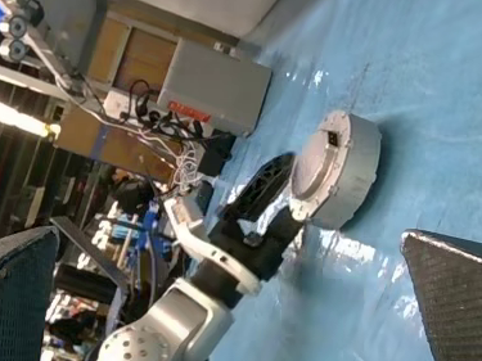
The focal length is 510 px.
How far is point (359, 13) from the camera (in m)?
0.56
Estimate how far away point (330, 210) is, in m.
0.37
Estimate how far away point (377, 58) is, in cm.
45.9
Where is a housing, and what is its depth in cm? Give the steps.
Position in the image: (333, 165)
Opposite edges: (318, 227), (350, 113)
Size in pixels = sqrt((350 - 318)^2 + (227 - 113)^2) = 118 px
Physical size ≈ 8.9 cm
Depth = focal length * physical size / size in pixels = 510 * 8.9 / 118 = 38.5 cm
